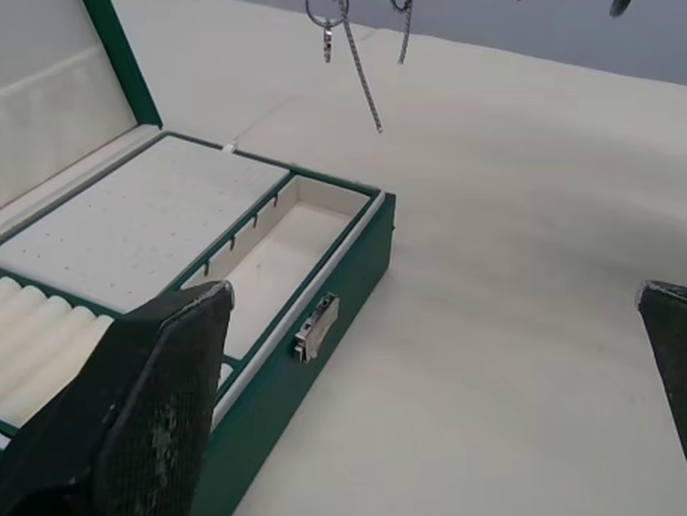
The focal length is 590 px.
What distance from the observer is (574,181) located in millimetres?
467

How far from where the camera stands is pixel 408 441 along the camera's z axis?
28.8 centimetres

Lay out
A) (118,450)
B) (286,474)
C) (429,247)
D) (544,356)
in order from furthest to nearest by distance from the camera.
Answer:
(429,247) → (544,356) → (286,474) → (118,450)

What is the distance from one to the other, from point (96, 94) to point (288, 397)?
23.1 cm

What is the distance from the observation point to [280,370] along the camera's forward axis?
258 millimetres

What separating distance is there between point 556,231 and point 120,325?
0.39 m

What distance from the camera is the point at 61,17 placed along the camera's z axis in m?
0.35

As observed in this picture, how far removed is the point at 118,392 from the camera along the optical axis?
66 millimetres

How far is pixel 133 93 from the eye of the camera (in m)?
0.39

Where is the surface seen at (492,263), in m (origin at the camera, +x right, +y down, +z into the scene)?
(0.100, 0.004, 0.389)

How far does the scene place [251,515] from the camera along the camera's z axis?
0.857ft

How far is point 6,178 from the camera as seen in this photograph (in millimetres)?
332

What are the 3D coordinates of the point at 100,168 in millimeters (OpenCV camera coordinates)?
(-145, -54, 359)

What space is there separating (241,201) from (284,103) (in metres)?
0.25

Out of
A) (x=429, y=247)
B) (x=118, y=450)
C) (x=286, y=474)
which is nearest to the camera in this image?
(x=118, y=450)

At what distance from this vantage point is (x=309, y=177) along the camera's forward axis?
36.1 centimetres

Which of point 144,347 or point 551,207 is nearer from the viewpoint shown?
point 144,347

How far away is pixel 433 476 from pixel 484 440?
0.03 m

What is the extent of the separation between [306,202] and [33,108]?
16.3 centimetres

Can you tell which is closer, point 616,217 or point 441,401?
point 441,401

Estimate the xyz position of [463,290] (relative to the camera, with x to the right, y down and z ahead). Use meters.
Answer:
(0.076, 0.021, 0.369)

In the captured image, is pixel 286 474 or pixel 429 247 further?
pixel 429 247

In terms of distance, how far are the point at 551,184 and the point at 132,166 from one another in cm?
31.4
